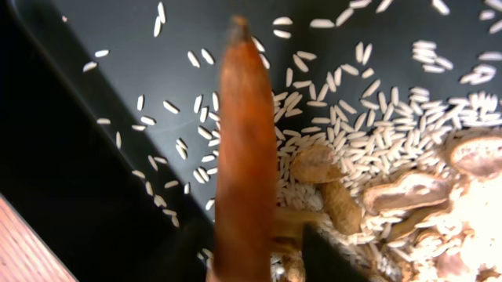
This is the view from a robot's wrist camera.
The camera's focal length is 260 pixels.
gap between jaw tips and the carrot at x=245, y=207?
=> Looks like 2.1 cm.
